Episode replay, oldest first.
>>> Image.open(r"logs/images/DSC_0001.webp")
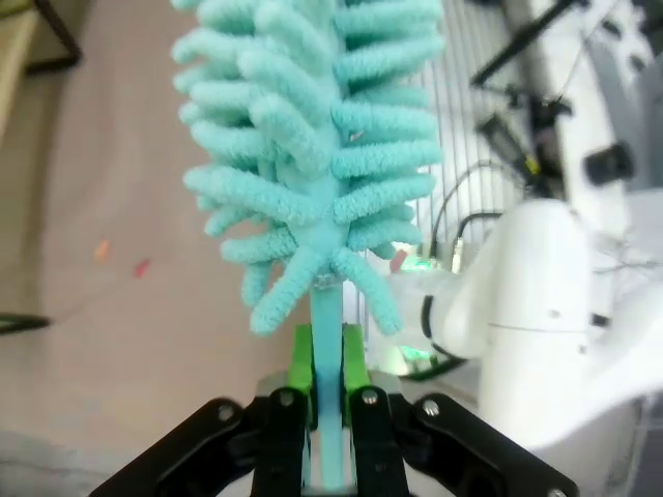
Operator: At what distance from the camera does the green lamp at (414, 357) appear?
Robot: It's about 64.0 centimetres away.
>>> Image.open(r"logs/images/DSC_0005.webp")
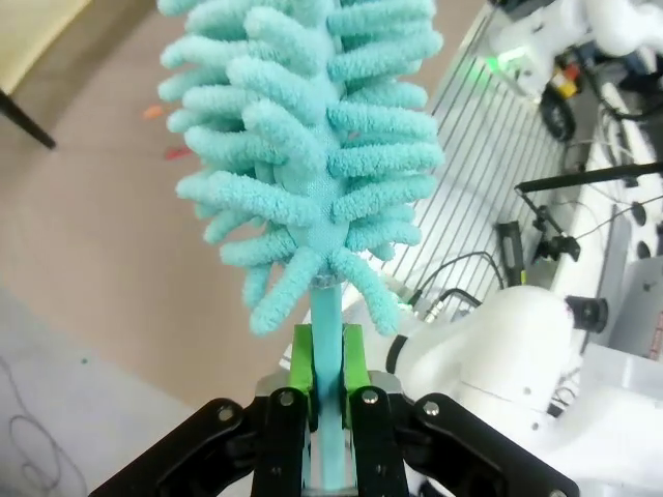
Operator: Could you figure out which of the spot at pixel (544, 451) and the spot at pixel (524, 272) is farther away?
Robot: Looks like the spot at pixel (524, 272).
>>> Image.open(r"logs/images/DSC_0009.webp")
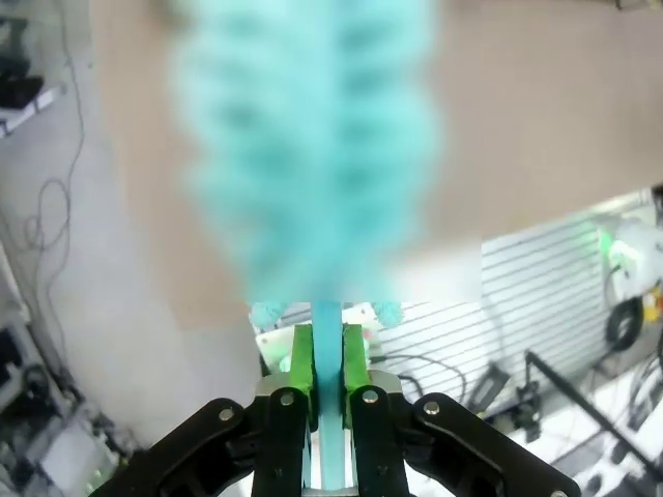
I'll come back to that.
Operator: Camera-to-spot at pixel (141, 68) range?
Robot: Around 47.9 centimetres.
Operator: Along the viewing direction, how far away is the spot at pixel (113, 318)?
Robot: Looks like 150.5 centimetres.
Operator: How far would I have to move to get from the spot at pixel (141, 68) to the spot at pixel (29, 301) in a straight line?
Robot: It comes to 166.3 centimetres.
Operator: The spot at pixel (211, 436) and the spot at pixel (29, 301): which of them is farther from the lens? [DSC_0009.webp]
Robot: Farther: the spot at pixel (29, 301)
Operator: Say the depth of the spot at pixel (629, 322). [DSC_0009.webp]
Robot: It's about 81.8 centimetres away.
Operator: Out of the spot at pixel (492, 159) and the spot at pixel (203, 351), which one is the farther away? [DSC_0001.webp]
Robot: Looks like the spot at pixel (492, 159).
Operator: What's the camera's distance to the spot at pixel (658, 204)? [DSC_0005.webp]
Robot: Close to 104.1 centimetres.
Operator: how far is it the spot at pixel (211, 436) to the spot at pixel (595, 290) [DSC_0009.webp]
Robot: Around 99.3 centimetres, point to point.
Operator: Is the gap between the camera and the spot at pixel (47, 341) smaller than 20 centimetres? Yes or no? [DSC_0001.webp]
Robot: no
